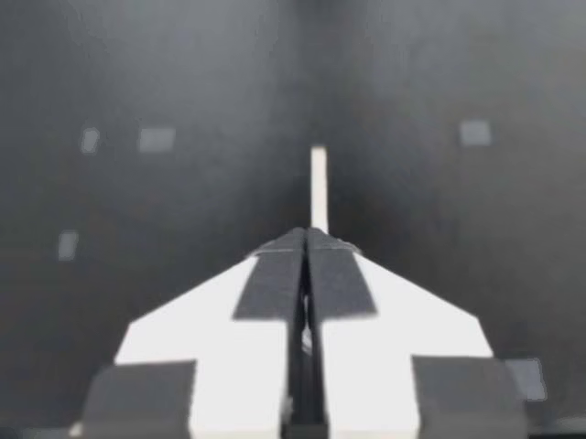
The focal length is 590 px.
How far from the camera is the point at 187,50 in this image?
15.97 inches

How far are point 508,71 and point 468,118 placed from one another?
0.049m

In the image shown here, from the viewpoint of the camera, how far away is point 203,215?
0.352 m

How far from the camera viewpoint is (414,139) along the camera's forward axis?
37.0 centimetres

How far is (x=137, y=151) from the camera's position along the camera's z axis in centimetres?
37.1

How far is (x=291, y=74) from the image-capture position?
0.394 m

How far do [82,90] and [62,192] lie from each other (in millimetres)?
78

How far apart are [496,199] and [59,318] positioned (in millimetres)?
260

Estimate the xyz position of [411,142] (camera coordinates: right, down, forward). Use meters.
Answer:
(0.063, -0.047, 0.369)

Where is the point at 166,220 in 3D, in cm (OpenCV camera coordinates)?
(-8.7, 0.3, 35.1)

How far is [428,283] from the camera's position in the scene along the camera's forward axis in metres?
0.327

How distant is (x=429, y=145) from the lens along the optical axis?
367mm

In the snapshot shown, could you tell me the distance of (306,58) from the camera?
0.399m

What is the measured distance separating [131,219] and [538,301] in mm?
239

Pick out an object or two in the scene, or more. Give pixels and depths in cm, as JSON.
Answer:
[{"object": "handle", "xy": [318, 187], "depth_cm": 35.5}]
